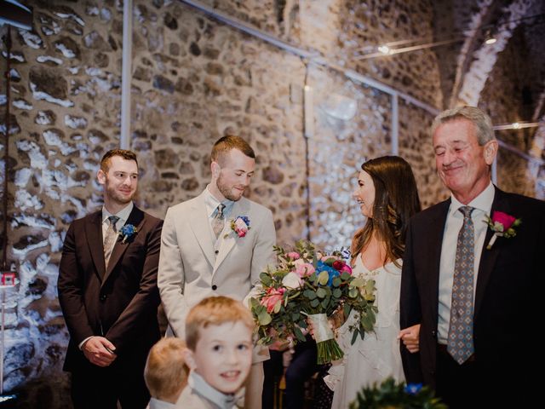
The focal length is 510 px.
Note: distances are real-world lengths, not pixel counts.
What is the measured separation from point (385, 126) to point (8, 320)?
5711mm

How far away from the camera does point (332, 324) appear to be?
2.61 meters

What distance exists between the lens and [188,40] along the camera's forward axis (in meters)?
4.76

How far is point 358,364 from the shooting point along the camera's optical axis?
2.66 meters

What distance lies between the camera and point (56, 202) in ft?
12.2

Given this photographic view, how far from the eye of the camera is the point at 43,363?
140 inches

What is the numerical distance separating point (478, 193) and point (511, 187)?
6781 millimetres

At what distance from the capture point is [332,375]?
2.84 m

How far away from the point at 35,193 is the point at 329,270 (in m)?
2.32

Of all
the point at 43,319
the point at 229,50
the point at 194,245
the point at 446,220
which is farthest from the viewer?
the point at 229,50

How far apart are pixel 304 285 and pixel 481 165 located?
932mm

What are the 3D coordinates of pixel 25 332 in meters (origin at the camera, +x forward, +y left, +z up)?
(3.50, 1.69, -0.88)

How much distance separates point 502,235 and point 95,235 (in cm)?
228

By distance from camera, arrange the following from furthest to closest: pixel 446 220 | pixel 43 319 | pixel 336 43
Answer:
pixel 336 43 → pixel 43 319 → pixel 446 220

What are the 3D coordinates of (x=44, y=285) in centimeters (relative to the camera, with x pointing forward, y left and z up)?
(361, 161, -57)

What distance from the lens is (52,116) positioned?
375 centimetres

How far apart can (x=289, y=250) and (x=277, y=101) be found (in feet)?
11.0

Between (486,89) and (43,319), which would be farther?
(486,89)

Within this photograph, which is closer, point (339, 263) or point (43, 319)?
point (339, 263)

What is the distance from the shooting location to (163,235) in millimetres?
2967

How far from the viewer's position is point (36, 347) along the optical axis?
11.6 feet

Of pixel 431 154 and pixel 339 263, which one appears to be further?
pixel 431 154

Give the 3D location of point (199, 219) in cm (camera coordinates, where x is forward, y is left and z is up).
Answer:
(294, 42, -9)
